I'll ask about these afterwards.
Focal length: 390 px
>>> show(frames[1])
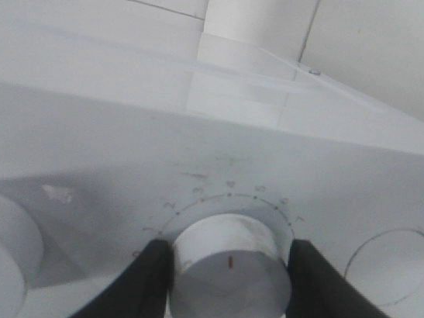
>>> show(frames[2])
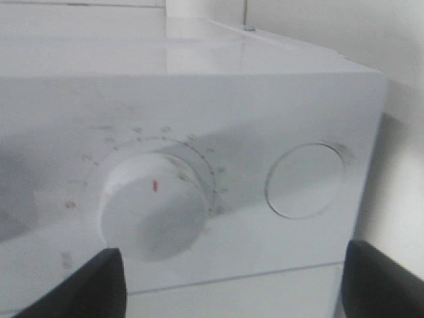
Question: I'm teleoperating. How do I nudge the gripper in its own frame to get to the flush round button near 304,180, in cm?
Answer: right: 3.2 centimetres, then up: 1.3 centimetres, then forward: 4.3 centimetres

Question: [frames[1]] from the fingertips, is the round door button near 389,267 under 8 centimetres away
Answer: yes

